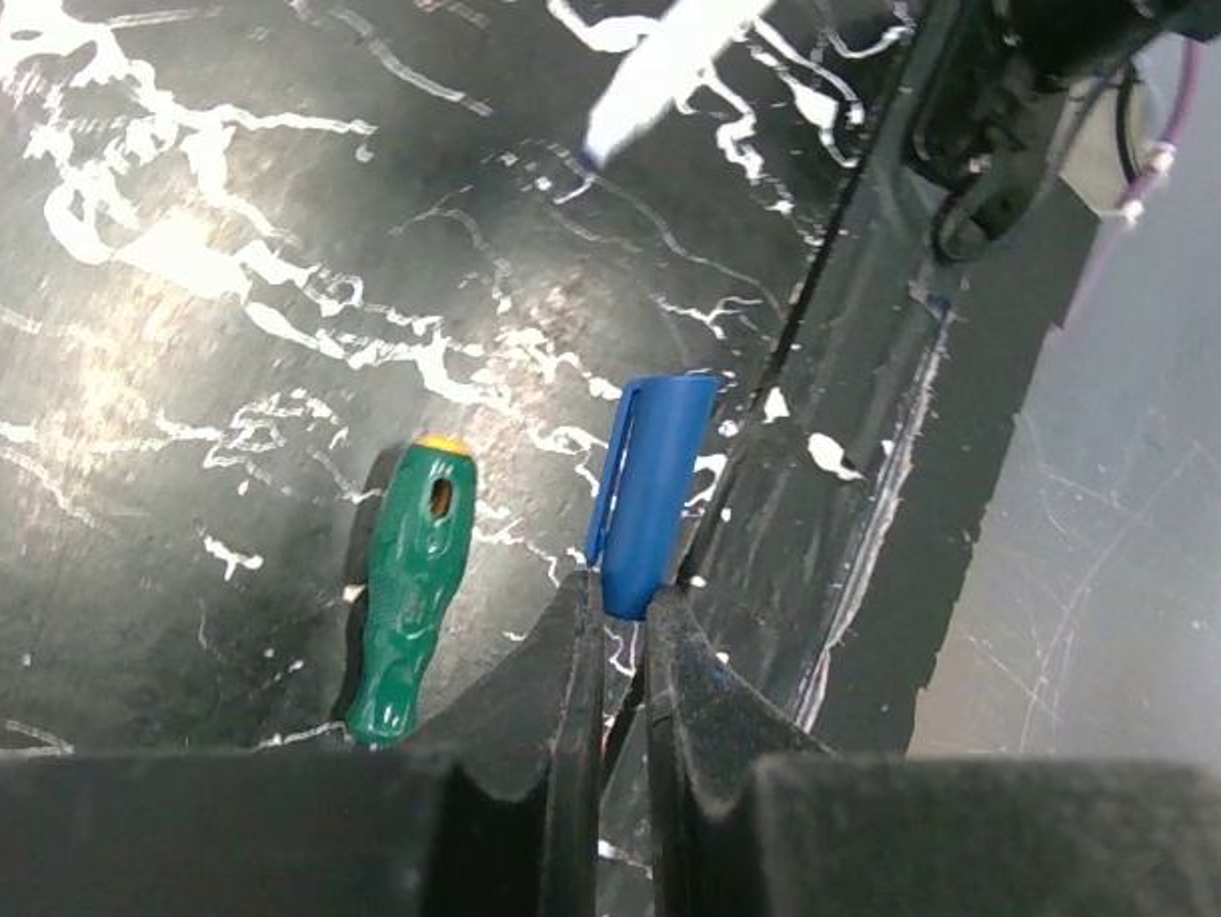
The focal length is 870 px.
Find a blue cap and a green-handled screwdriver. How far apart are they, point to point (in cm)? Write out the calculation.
Blue cap: at (661, 409), depth ≈ 13.8 cm
Green-handled screwdriver: at (419, 549), depth ≈ 24.0 cm
Gap across the image ≈ 7.0 cm
Depth gap = 24.0 - 13.8 = 10.2 cm
Total distance = sqrt(gap across the image^2 + depth gap^2) = sqrt(7.0^2 + 10.2^2) = 12.4 cm
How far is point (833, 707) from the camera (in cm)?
33.3
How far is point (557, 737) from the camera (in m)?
0.079
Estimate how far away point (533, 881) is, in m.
0.051
